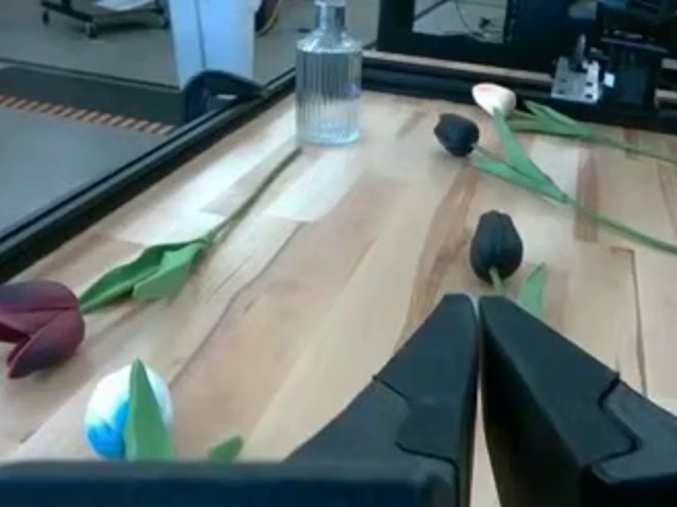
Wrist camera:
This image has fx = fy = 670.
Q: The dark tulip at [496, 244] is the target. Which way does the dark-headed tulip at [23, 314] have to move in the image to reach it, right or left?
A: right
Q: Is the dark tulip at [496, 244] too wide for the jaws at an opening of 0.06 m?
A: no
